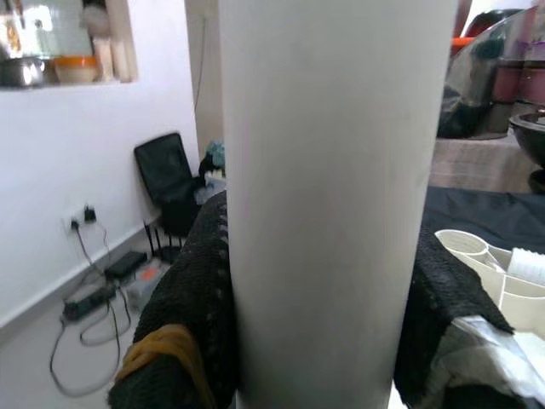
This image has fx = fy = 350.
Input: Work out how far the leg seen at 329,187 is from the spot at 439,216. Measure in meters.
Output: 0.463 meters
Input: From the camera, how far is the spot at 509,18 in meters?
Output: 0.871 meters
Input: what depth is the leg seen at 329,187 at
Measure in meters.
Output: 0.054 meters
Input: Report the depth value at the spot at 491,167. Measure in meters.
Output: 0.935 meters
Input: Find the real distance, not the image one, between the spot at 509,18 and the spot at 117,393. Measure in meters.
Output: 1.143 meters
